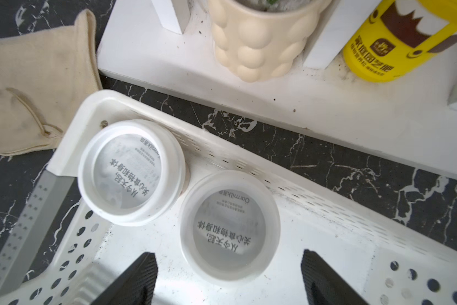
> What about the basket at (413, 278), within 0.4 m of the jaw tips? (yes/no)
yes
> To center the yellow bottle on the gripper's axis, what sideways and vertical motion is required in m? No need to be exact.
You'd go 0.13 m right and 0.11 m up.
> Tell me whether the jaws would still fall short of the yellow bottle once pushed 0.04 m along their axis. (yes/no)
yes
